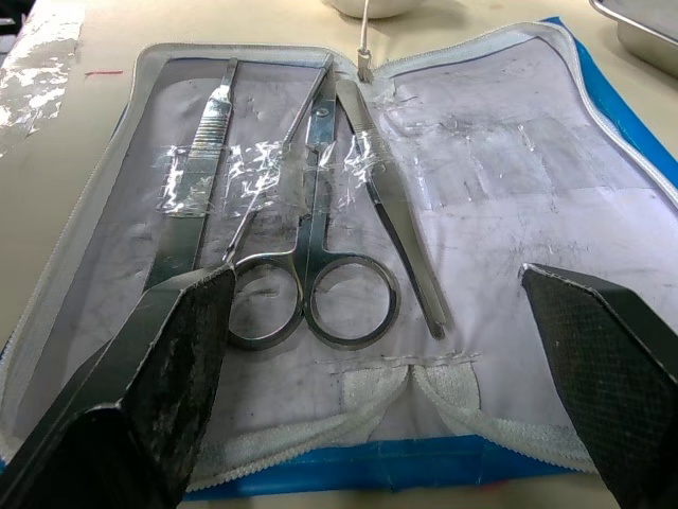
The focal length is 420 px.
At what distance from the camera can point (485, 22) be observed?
0.698 feet

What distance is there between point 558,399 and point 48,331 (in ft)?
0.365

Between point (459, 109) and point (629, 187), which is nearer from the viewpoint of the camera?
point (629, 187)

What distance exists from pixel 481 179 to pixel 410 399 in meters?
0.070

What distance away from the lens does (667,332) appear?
6.3 cm

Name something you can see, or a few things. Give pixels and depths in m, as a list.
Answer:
- blue surgical instrument pack (552,202): 0.118 m

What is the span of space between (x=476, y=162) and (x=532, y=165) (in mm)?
17

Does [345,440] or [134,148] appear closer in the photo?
[345,440]

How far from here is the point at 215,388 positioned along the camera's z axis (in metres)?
0.084

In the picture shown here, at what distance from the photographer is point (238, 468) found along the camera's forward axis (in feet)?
0.247

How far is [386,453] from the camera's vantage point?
80 mm

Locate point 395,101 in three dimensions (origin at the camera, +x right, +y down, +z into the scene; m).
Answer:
(0.022, -0.055, 0.153)

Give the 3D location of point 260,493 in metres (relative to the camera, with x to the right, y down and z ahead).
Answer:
(-0.014, 0.044, 0.075)

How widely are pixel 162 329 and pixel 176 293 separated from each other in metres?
0.010

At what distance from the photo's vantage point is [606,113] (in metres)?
0.151

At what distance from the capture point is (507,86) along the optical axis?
0.157 meters

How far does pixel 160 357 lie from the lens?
2.45 inches
